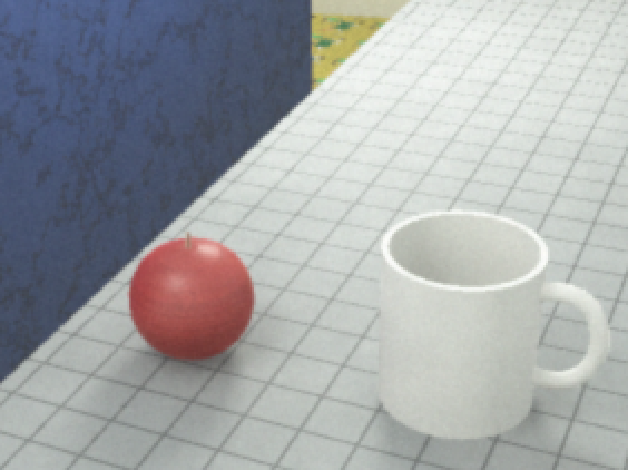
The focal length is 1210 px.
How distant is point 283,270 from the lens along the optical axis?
814mm

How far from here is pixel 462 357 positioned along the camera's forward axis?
63.1 cm

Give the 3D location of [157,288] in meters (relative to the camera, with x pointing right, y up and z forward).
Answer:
(-0.089, -0.031, 0.684)

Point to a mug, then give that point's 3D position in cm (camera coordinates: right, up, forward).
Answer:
(471, 335), at (8.0, -5.1, 62.5)

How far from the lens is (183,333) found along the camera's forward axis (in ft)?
2.25

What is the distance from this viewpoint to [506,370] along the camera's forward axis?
0.64m

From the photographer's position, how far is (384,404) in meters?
0.68

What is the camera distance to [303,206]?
35.32 inches

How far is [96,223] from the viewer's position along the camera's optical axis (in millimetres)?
1351

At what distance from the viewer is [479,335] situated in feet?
2.05
